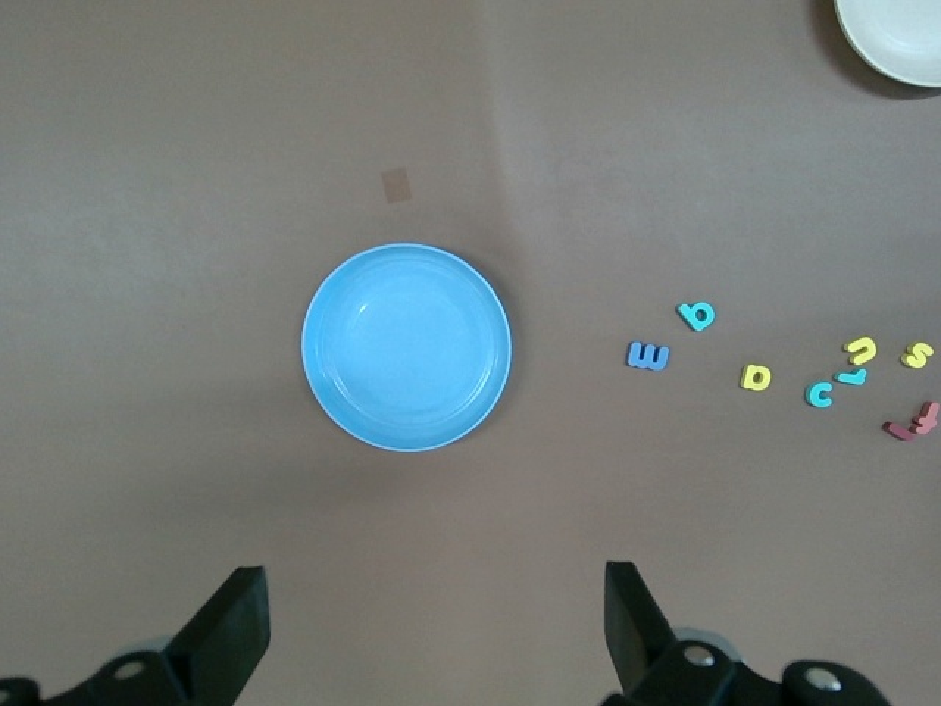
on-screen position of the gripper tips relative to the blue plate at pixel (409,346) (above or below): below
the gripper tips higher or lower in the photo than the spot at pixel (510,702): higher
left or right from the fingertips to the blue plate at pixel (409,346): left
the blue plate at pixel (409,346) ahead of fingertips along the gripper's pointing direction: 40 cm
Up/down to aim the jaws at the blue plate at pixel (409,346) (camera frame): up
